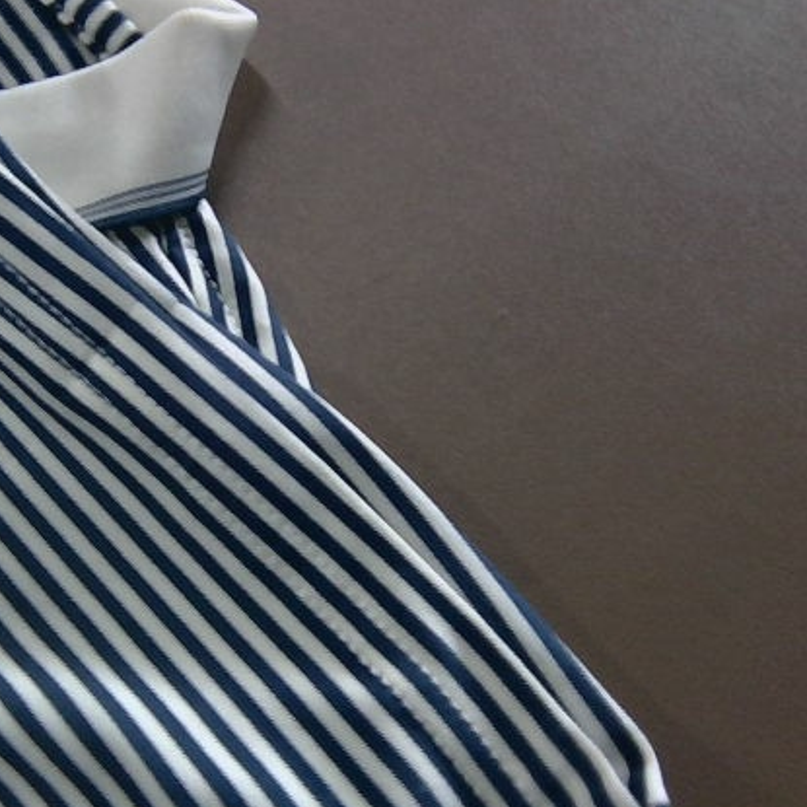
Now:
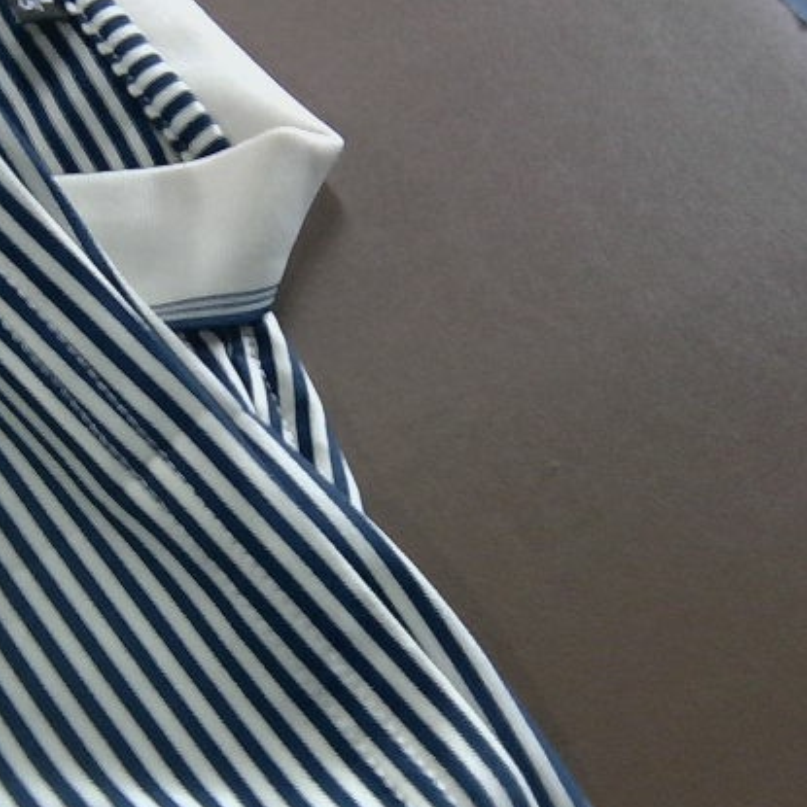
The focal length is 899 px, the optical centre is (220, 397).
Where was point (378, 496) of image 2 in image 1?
[325, 368]
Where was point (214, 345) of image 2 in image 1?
[146, 239]
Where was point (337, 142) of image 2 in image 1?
[249, 18]
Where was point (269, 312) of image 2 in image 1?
[202, 199]
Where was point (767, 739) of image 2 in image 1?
[739, 557]
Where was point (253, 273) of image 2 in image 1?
[175, 160]
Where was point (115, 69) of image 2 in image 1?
out of view
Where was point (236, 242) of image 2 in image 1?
[156, 132]
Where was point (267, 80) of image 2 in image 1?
out of view
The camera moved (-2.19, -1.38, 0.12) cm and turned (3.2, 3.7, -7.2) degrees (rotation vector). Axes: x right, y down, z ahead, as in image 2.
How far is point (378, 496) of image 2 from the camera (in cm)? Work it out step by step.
Match in image 1: (325, 368)
Lens distortion: small
With the camera's turn undone = (325, 368) rotated by (-3.2, -3.7, 7.2) degrees = (266, 428)
Parallax in x = 266 - 378 = -112 px
Pixels from centre = 266 - 220 = 46 px
Depth = (focal length * move right - pixels from centre * move ahead) / parallax = (899 * (-2.19) - 46 * 0.12) / (-112) = (-1968.81 - 5.52) / (-112) = -1974.33 / (-112) = 17.6 cm
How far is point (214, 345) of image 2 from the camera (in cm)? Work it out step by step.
Match in image 1: (146, 239)
Lens distortion: small
With the camera's turn undone = (146, 239) rotated by (-3.2, -3.7, 7.2) degrees = (105, 278)
Parallax in x = 105 - 214 = -109 px
Pixels from centre = 105 - 220 = -115 px
Depth = (focal length * move right - pixels from centre * move ahead) / parallax = (899 * (-2.19) - (-115) * 0.12) / (-109) = (-1968.81 - (-13.8)) / (-109) = -1955.01 / (-109) = 17.9 cm
